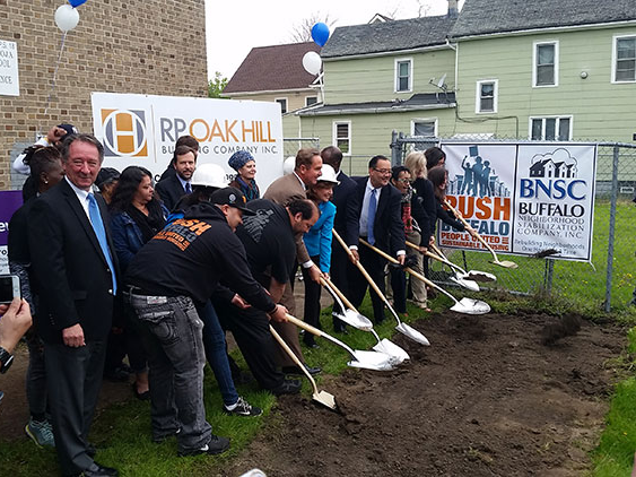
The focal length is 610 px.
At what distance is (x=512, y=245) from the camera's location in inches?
321

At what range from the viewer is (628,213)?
16078mm

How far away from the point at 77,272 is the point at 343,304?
3665 mm

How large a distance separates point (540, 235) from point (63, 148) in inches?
241

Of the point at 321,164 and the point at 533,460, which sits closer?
the point at 533,460

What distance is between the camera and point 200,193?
4530 millimetres

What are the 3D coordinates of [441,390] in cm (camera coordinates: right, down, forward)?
(108, 134, 541)

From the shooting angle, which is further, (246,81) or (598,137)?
(246,81)

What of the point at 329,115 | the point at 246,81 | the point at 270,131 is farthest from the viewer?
the point at 246,81

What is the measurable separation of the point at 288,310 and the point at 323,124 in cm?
2372

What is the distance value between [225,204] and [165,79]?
791 centimetres

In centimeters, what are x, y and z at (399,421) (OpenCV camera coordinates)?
(63, 143, 478)

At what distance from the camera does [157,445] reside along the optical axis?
167 inches

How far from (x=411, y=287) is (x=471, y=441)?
12.2ft

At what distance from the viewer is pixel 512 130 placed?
2475 centimetres

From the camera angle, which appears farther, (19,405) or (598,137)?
(598,137)

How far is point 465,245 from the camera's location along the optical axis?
8.49 m

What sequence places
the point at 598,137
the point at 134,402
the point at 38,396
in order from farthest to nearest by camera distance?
the point at 598,137
the point at 134,402
the point at 38,396

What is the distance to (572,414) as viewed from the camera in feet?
16.4

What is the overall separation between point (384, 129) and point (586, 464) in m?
23.7

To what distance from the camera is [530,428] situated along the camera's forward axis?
4.70 metres

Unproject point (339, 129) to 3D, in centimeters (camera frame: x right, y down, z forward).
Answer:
(99, -510, 2845)

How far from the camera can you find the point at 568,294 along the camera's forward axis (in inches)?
329
